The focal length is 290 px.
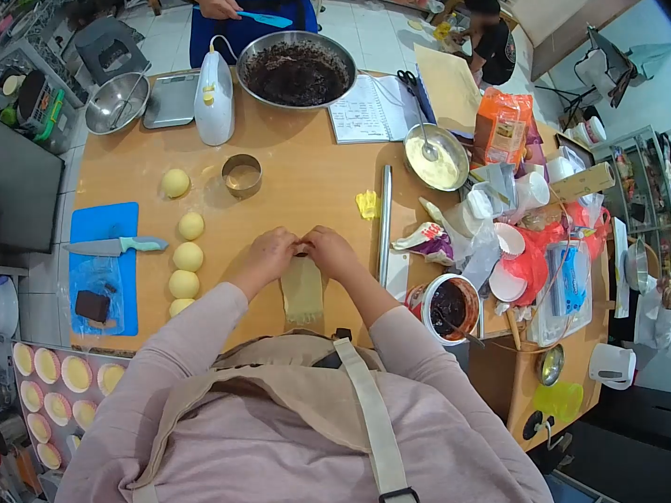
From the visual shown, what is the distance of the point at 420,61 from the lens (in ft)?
2.160

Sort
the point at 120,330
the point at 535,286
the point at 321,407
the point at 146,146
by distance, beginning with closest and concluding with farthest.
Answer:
the point at 321,407, the point at 120,330, the point at 146,146, the point at 535,286

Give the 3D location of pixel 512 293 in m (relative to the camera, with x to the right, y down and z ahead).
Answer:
(0.466, 0.097, 0.647)

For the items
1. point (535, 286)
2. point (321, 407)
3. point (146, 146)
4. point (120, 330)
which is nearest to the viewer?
point (321, 407)

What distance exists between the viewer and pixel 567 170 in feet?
2.133

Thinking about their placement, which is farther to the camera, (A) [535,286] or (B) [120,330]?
(A) [535,286]

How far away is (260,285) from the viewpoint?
478mm

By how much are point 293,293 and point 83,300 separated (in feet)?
1.519

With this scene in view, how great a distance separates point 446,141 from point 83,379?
105.2 centimetres

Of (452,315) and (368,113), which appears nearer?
(452,315)

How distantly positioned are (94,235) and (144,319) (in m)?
0.235

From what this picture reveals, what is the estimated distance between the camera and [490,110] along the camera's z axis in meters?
0.562

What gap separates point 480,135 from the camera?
62.4cm

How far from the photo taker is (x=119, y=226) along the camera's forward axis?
19.84 inches

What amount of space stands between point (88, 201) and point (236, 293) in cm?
48.3

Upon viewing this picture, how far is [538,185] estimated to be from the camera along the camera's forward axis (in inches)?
23.89

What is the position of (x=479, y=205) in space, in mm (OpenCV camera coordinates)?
(311, -102, 564)

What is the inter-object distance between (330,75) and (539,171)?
616mm

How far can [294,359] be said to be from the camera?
364 millimetres

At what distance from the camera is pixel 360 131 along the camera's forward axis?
2.123ft

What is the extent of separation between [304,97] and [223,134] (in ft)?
0.672

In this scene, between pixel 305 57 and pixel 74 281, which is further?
pixel 305 57

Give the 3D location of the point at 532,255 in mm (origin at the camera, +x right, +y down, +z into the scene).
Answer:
(461, 0, 560)
